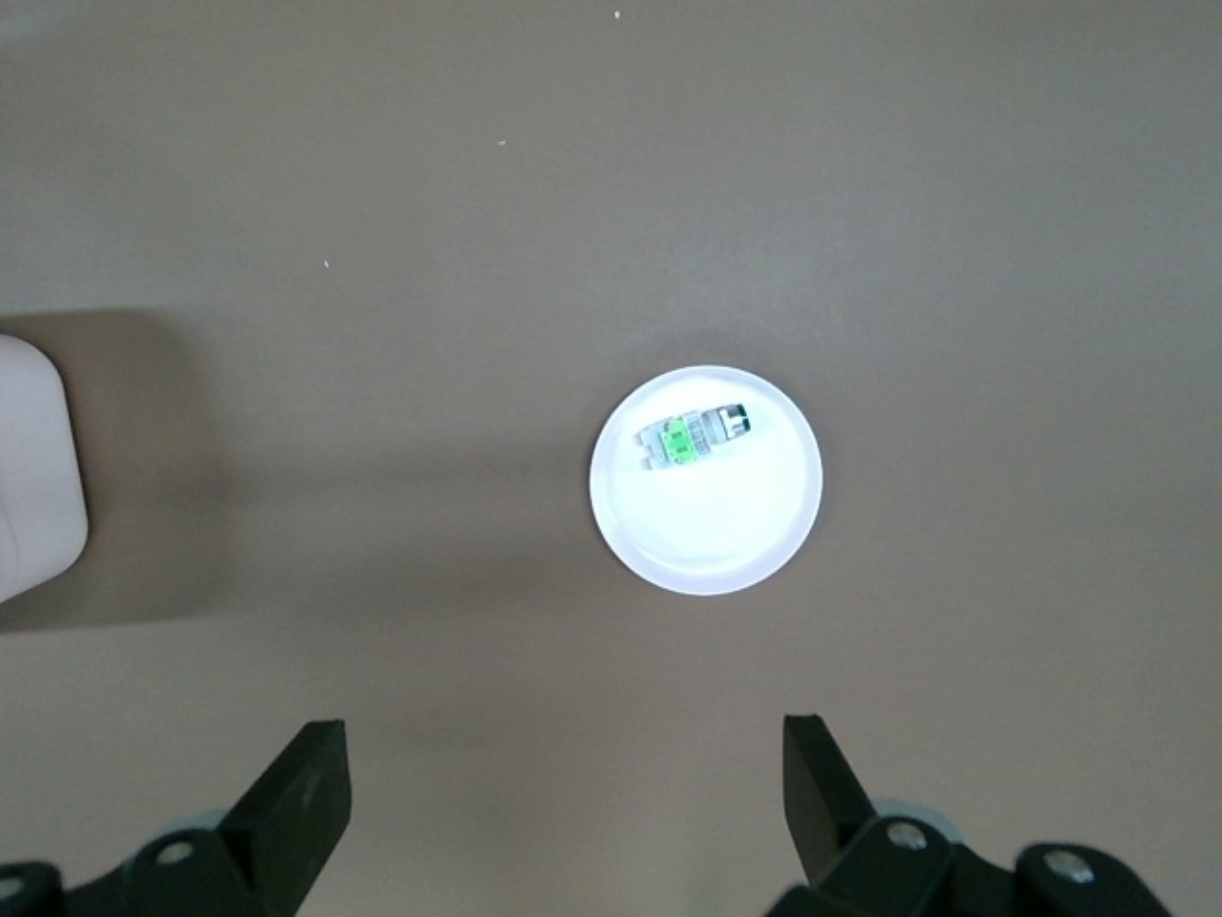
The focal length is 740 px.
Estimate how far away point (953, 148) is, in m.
0.572
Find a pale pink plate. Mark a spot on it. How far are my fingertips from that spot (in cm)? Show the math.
Where the fingertips would meet: at (566, 730), depth ≈ 16.4 cm
Pale pink plate: at (736, 547), depth ≈ 60.8 cm
Forward = object depth − fingertip depth = 60.8 − 16.4 = 44.4 cm
Right of the fingertips ≈ 11.0 cm
Down from the fingertips ≈ 1.1 cm
Total distance = √(forward² + right² + down²) = √(44.4² + 11.0² + 1.1²) = 45.8 cm
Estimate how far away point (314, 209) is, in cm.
57.7
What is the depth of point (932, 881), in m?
0.095
